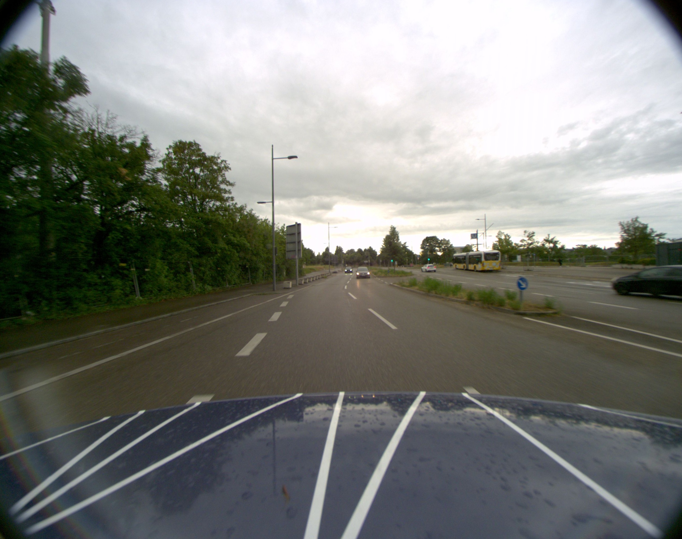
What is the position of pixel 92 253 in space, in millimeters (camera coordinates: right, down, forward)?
(-9977, -763, 9560)

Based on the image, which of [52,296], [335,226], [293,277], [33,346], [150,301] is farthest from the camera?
[335,226]

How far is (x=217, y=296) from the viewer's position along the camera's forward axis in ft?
46.2

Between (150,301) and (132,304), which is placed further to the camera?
(150,301)

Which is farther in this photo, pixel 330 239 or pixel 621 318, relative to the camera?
pixel 330 239

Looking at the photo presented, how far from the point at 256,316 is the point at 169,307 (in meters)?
4.61

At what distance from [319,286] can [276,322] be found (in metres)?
13.7

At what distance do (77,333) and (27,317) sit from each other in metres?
2.17

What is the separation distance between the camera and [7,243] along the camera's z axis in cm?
610

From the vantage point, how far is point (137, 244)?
10.3 metres

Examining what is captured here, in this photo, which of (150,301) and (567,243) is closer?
(150,301)

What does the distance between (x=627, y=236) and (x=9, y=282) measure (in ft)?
159

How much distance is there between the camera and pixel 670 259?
19340 millimetres

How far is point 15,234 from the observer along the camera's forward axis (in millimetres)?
6710

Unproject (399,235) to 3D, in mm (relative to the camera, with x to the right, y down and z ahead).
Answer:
(8328, -5370, 34921)

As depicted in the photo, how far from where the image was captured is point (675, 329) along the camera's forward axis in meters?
5.77

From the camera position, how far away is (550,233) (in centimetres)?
4993

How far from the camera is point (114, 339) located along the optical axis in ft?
19.5

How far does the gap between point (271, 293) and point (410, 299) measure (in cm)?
883

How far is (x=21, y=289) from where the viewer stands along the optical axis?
670cm

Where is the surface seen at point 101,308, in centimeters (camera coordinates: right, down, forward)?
(-925, 139, 921)

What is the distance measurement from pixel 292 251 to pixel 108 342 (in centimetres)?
1660

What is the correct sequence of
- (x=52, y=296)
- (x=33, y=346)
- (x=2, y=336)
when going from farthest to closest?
(x=52, y=296) > (x=2, y=336) > (x=33, y=346)
